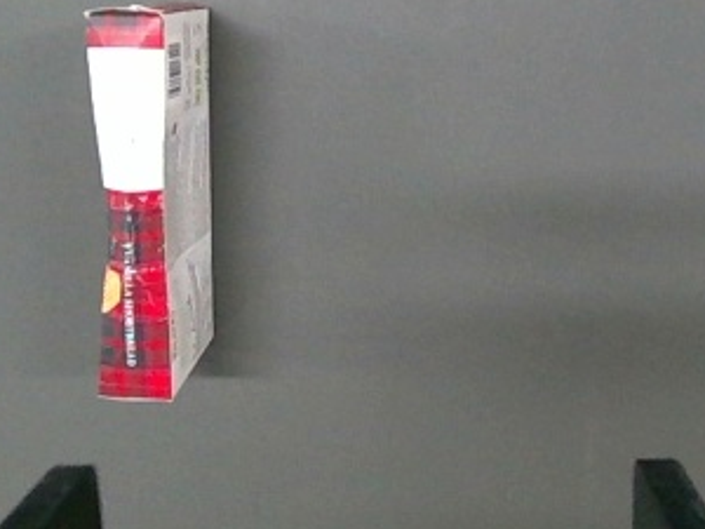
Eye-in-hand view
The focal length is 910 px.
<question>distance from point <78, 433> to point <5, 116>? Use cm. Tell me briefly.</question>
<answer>From point <78, 433> to point <5, 116> it is 20.6cm.</answer>
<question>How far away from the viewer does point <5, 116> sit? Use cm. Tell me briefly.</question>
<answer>The z-distance from the camera to point <5, 116> is 54.2cm.</answer>
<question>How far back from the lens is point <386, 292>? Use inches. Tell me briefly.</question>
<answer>The z-distance from the camera to point <386, 292> is 22.0in.</answer>
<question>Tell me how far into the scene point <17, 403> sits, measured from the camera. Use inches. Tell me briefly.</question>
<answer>The z-distance from the camera to point <17, 403> is 23.5in.</answer>
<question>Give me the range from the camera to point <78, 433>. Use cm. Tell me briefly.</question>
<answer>Point <78, 433> has a depth from the camera of 60.7cm.</answer>
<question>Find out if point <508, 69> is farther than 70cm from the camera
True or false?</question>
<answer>false</answer>
